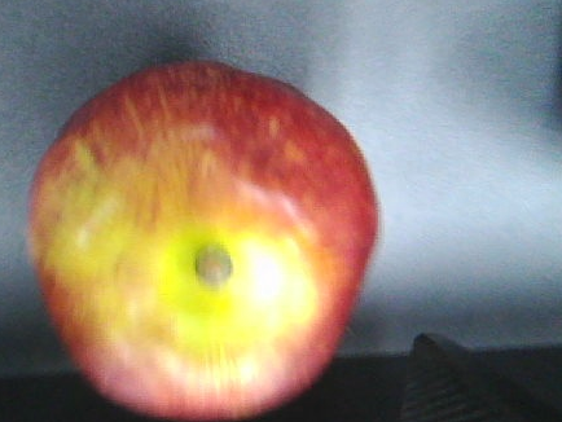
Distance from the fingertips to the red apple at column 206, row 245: 3.0 centimeters.
